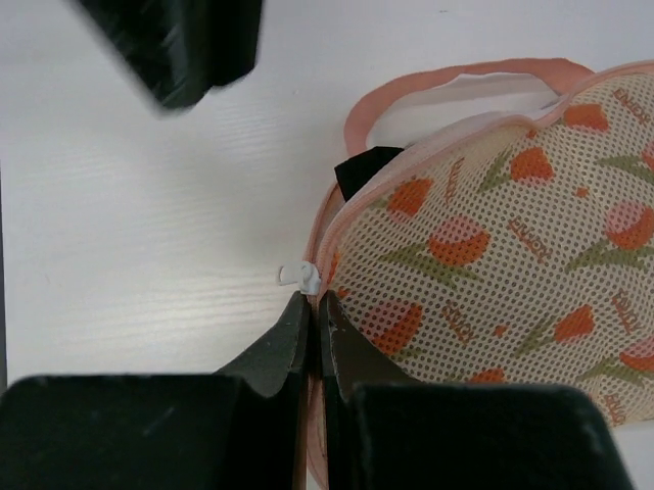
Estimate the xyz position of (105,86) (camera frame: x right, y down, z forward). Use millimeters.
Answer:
(-130, -95, 233)

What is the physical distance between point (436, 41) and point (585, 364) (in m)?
0.207

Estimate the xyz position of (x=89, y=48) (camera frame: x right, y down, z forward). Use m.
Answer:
(-0.142, -0.120, 0.237)

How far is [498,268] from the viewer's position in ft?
0.538

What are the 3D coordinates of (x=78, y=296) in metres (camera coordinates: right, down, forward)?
(-0.131, 0.025, 0.208)

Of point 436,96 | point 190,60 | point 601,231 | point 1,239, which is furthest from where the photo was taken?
point 436,96

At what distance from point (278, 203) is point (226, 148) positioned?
4.5 centimetres

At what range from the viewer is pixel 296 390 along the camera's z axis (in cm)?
7.0

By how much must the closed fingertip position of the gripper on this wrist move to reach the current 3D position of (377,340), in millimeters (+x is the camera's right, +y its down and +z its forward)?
(23, 16, 7)

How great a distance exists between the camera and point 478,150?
0.168 m

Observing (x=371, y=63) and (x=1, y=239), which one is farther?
(x=371, y=63)

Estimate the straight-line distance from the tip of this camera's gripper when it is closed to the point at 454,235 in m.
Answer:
0.063

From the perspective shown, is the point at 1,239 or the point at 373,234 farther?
the point at 1,239

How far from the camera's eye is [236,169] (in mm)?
229

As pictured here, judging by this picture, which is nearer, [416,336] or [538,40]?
[416,336]

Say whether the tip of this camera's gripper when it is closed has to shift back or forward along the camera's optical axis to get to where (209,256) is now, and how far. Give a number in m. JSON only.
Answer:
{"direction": "forward", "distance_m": 0.069}

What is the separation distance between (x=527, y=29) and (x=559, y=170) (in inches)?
5.66

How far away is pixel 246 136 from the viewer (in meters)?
0.233

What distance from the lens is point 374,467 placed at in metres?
0.030

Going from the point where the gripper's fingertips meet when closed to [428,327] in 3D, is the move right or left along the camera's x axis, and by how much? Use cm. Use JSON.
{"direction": "right", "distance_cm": 4.4}

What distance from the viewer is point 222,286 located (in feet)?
0.707

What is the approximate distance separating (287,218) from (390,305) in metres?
0.092

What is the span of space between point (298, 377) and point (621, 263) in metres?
0.169

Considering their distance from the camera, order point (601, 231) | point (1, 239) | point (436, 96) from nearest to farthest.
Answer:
point (601, 231), point (1, 239), point (436, 96)

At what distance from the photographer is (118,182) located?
0.222 meters

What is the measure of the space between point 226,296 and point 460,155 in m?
0.136

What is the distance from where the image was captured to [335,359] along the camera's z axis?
0.086 metres
